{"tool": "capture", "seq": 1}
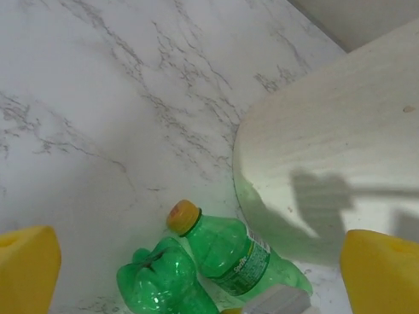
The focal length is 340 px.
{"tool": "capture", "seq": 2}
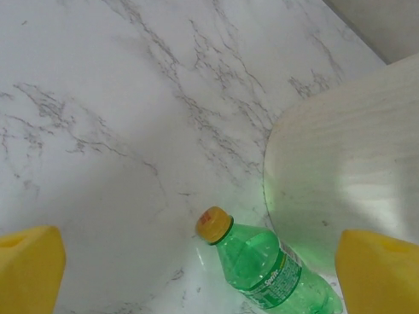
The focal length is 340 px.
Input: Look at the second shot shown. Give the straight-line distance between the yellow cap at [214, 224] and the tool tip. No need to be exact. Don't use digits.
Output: Twenty centimetres.
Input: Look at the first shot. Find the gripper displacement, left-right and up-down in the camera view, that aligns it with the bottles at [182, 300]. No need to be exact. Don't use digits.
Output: Left one centimetre / down seventeen centimetres.
